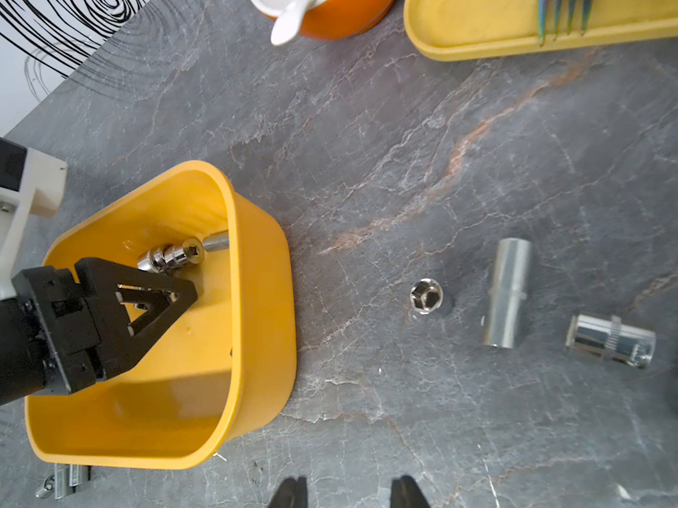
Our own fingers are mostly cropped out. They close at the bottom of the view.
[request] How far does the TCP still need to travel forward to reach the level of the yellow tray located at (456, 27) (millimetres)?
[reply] About 179 millimetres
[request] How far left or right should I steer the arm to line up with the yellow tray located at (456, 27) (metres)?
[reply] Right 0.061 metres
